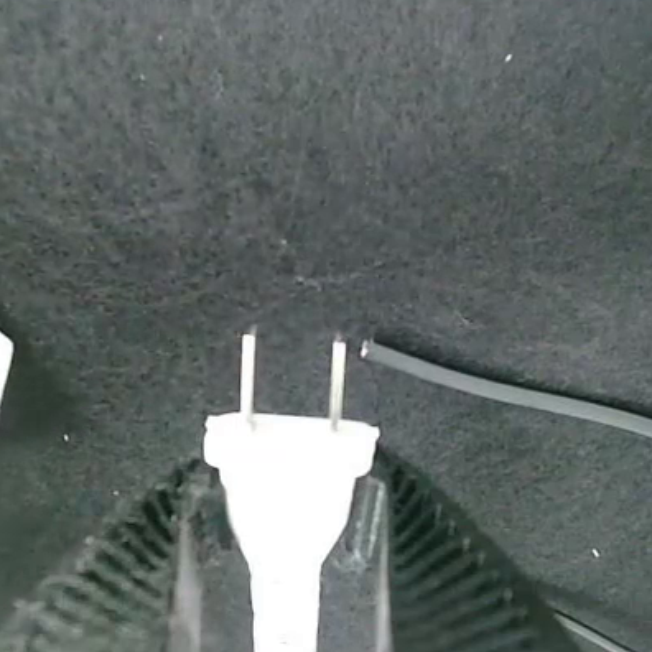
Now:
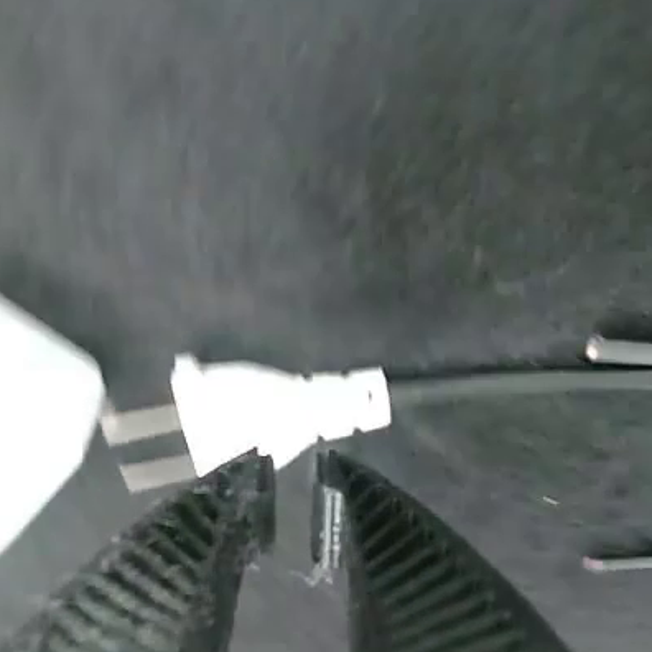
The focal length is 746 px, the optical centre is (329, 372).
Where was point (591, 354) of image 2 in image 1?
[363, 353]
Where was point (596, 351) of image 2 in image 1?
[367, 351]
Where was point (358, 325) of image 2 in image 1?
[178, 280]
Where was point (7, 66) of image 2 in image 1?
out of view
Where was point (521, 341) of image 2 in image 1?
[313, 330]
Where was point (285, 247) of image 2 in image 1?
[124, 196]
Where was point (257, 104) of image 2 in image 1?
[117, 69]
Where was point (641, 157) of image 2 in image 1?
[423, 198]
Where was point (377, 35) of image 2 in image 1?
[223, 40]
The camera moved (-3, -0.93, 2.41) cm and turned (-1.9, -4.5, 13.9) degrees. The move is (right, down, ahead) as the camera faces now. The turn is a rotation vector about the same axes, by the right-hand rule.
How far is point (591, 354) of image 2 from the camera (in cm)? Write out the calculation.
Match in image 1: (363, 353)
Lens distortion: small
Corrected for the turn = (363, 353) rotated by (1.9, 4.5, -13.9) degrees = (413, 313)
Parallax in x = 413 - 591 = -178 px
Pixels from centre = 413 - 329 = 84 px
Depth = (focal length * move right - pixels from centre * move ahead) / parallax = (746 * (-3) - 84 * 2.41) / (-178) = (-2238 - 202.44) / (-178) = -2440.44 / (-178) = 13.7 cm
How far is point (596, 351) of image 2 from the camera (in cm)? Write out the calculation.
Match in image 1: (367, 351)
Lens distortion: small
Corrected for the turn = (367, 351) rotated by (1.9, 4.5, -13.9) degrees = (416, 311)
Parallax in x = 416 - 596 = -180 px
Pixels from centre = 416 - 329 = 87 px
Depth = (focal length * move right - pixels from centre * move ahead) / parallax = (746 * (-3) - 87 * 2.41) / (-180) = (-2238 - 209.67) / (-180) = -2447.67 / (-180) = 13.6 cm
